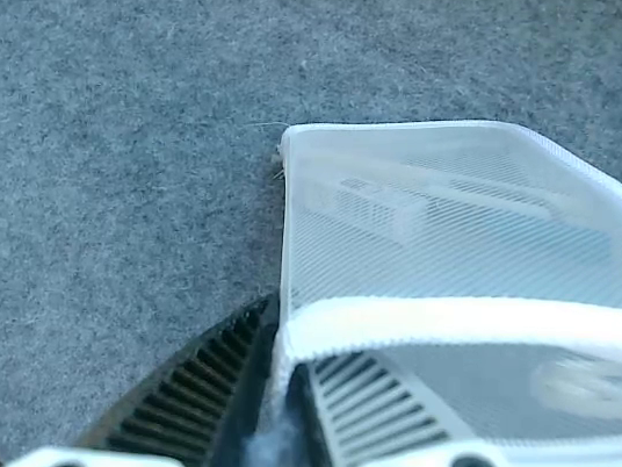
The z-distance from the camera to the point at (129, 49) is 318 millimeters.
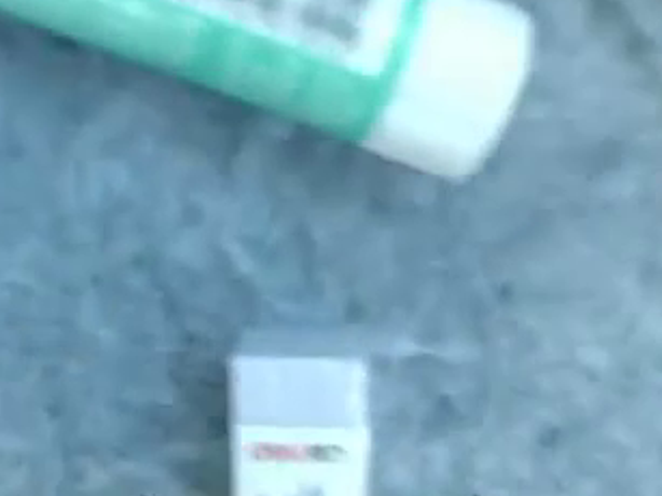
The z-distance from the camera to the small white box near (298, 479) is 114 millimeters.
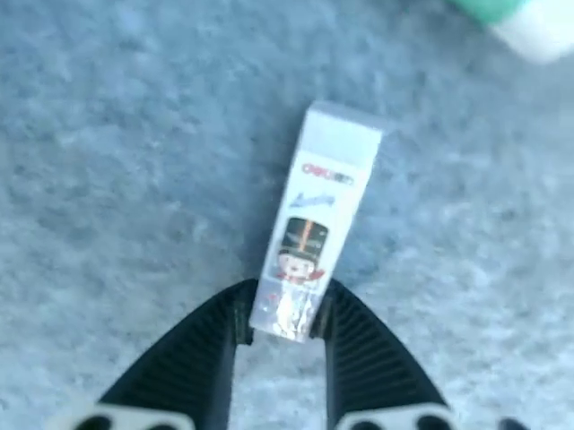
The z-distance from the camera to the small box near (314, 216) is 91 millimeters.
